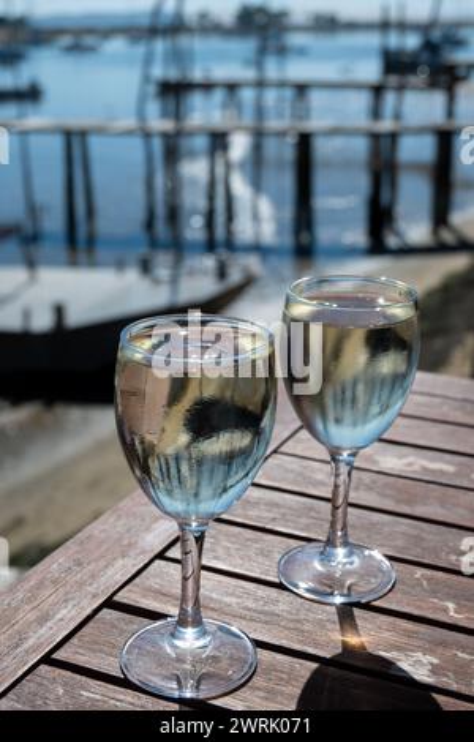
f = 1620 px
Camera-to-glass stem at (x=190, y=588) range, in cm? -> Approximately 73.4 cm.
Can you estimate how long the glass stem at (x=190, y=588) is, in cm? -> It measures roughly 5.2 cm.
What is the true 3D distance from the glass stem at (x=190, y=588) to the wine glass at (x=195, y=474), in cm? -> roughly 7.4 cm
